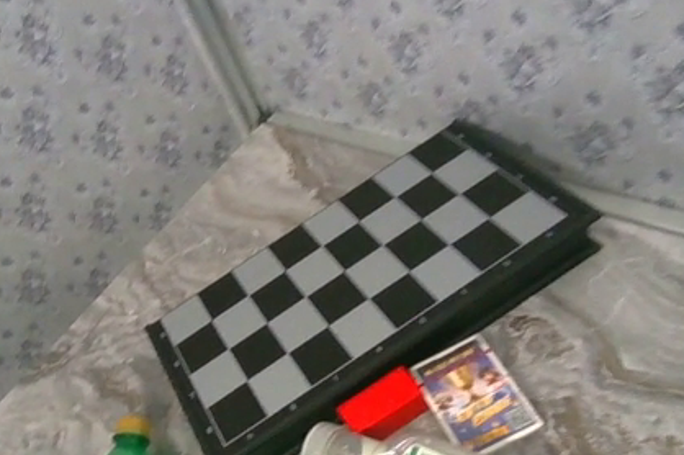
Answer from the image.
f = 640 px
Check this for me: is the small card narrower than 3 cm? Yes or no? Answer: No
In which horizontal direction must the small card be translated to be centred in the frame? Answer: Left
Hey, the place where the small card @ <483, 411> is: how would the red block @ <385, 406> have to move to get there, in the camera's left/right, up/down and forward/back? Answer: 7 cm right, then 0 cm down, then 2 cm back
